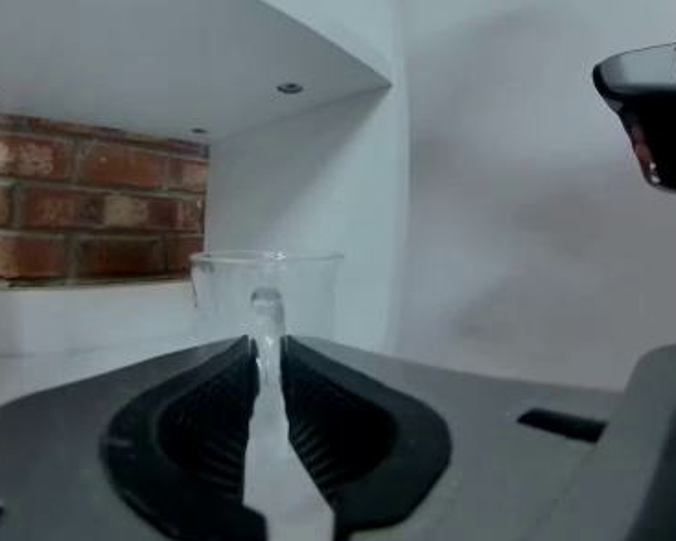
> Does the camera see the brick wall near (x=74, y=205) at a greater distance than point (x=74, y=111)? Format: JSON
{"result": true}
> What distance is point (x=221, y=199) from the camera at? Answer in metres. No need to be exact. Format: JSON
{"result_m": 0.27}
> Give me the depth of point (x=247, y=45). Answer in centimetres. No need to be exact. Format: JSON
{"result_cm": 9}
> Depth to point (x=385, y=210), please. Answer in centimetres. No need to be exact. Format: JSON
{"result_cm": 16}
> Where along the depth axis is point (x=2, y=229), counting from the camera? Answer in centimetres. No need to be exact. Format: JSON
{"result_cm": 16}
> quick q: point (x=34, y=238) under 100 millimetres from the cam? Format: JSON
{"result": false}
